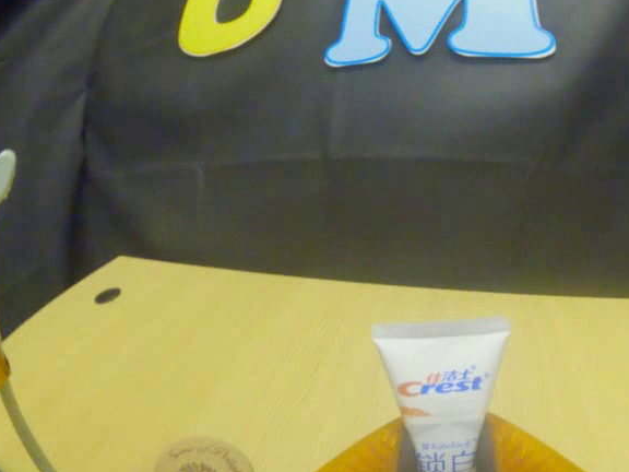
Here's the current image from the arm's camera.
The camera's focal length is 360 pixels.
<question>Could you estimate how far the spot at pixel 222,302 is from the camera? Reply in plain English.</question>
<answer>Looking through the camera, the spot at pixel 222,302 is about 0.493 m away.</answer>
<question>The spot at pixel 443,237 is how far from the camera? Reply in plain English.</question>
<answer>Looking through the camera, the spot at pixel 443,237 is about 0.522 m away.</answer>
<question>Tell me how far into the scene the spot at pixel 200,115 sits, measured from the camera. Reply in plain English.</question>
<answer>The depth at the spot at pixel 200,115 is 0.668 m.</answer>
<question>Find the distance between the spot at pixel 594,60 and the spot at pixel 222,302. Reply in plain English.</question>
<answer>distance from the spot at pixel 594,60 to the spot at pixel 222,302 is roughly 0.672 m</answer>
